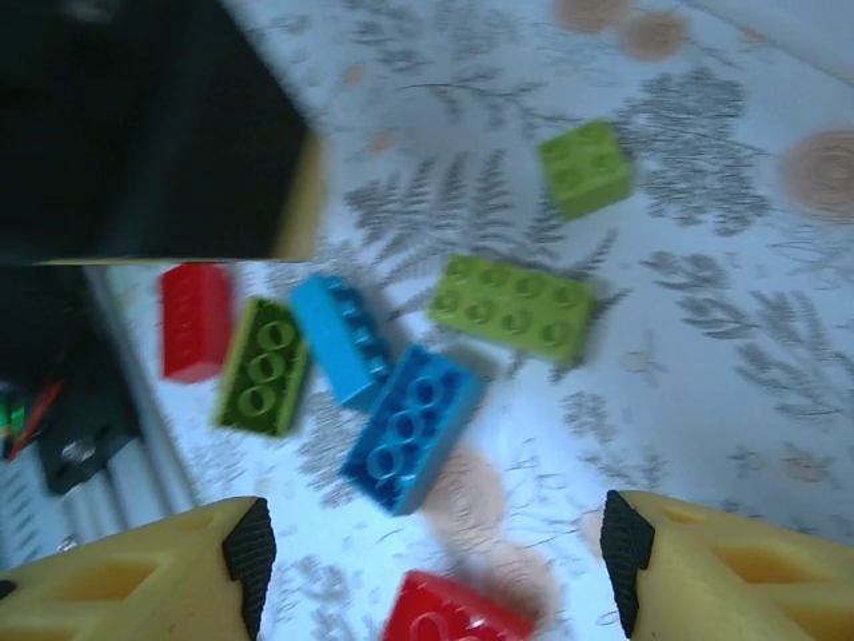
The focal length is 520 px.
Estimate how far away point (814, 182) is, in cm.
19.9
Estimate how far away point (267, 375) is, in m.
0.249
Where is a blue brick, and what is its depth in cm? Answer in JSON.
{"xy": [429, 401], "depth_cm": 21.6}
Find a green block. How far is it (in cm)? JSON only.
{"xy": [531, 310], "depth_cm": 20.7}
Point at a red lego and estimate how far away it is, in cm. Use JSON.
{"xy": [194, 287], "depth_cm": 28.3}
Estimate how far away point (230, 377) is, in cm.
23.7
